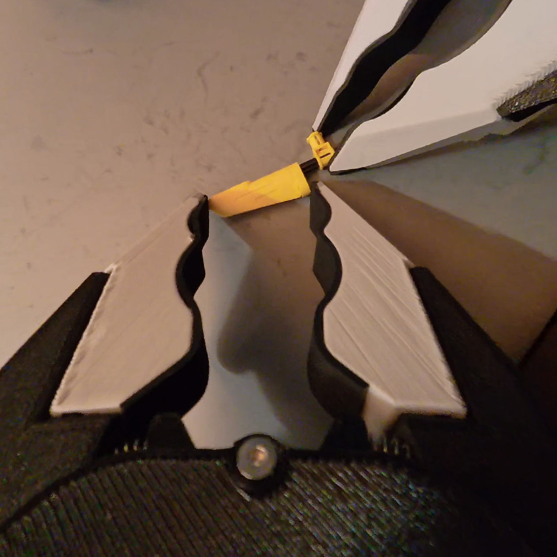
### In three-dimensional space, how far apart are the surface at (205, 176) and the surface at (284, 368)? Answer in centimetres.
Straight line: 9.0 centimetres.

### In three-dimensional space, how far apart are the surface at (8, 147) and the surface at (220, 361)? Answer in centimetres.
Straight line: 15.8 centimetres.

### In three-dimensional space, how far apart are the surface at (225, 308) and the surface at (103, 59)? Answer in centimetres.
Straight line: 14.8 centimetres.

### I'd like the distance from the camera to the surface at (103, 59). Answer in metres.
Estimated at 0.169 metres.

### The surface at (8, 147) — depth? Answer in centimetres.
Somewhere near 17.0 centimetres.

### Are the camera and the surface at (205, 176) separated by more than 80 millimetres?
yes

